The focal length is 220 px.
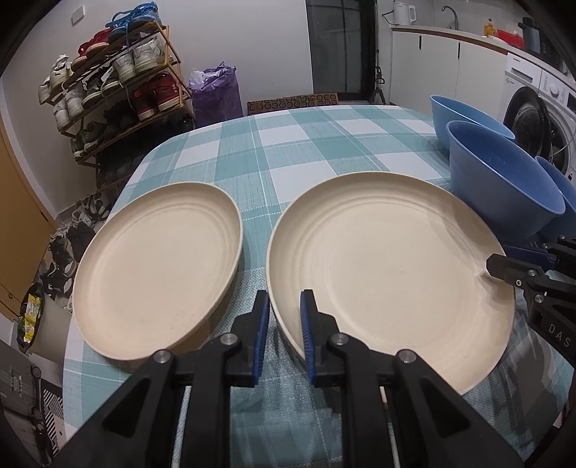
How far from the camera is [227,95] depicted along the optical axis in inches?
28.84

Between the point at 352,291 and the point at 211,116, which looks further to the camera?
the point at 211,116

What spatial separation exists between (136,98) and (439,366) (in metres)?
1.110

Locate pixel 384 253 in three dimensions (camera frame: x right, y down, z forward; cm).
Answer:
(8.1, 1.2, 16.8)

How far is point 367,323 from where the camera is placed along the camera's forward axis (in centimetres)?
13.7

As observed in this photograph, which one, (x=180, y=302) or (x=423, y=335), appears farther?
(x=180, y=302)

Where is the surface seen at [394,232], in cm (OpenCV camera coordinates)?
(9.7, -0.6, 18.0)

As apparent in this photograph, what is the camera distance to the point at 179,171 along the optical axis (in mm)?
311

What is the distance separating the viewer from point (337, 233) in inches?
7.05

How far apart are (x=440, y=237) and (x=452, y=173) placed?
0.238ft

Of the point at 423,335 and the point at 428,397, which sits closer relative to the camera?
the point at 428,397

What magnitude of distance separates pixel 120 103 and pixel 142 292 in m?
1.086

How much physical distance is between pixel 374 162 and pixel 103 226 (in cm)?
36.1

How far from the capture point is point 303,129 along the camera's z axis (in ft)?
1.193

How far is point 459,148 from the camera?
0.138 metres

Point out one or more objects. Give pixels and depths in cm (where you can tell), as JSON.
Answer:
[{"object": "large blue bowl", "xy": [504, 184]}, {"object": "table", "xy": [288, 144], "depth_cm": 32.4}, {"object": "washing machine", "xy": [536, 112]}, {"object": "shoe rack", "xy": [119, 83]}]

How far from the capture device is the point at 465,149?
0.425ft

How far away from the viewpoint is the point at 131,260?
7.49 inches
